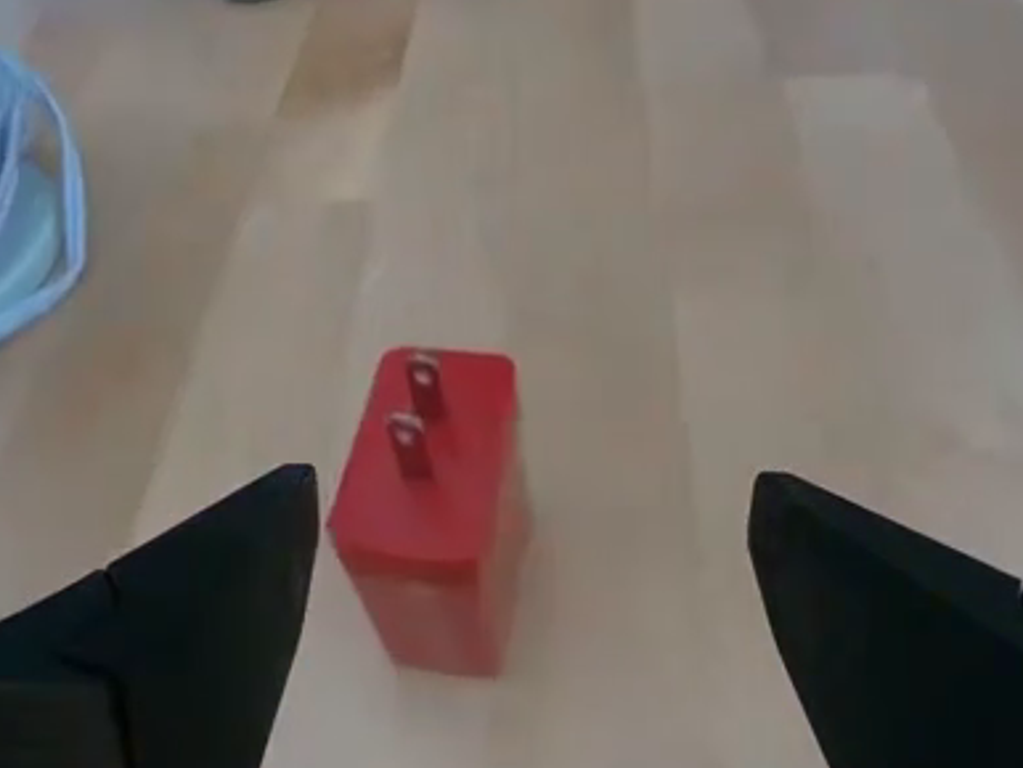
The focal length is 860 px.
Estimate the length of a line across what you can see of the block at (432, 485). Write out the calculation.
True size ≈ 6.7 cm
Edge pixels: (402, 663), (456, 350)
Size in pixels = √((456 − 402)² + (663 − 350)²) = 318 px
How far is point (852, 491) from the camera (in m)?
0.199
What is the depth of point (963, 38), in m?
0.311
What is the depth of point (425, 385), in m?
0.157
